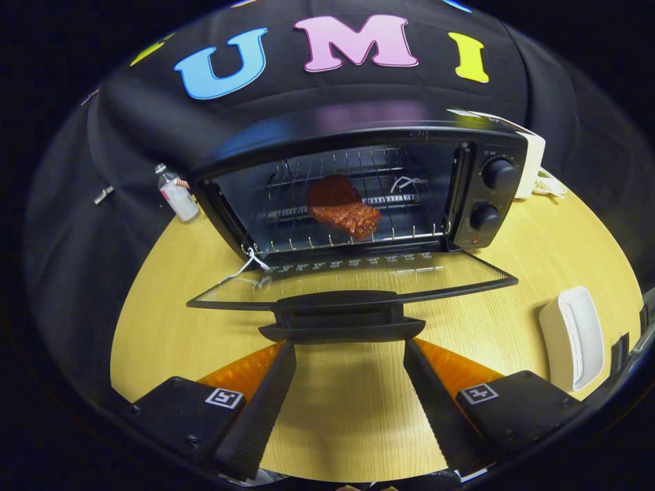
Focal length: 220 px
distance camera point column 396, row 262 It's roughly 27.1 cm from the lens.
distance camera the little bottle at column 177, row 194 It's roughly 43.3 cm from the lens.
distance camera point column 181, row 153 It's roughly 58.6 cm from the lens.
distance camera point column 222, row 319 It's roughly 27.9 cm from the lens.
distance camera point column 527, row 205 It's roughly 29.9 cm from the lens.
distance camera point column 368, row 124 It's roughly 16.2 cm from the lens.
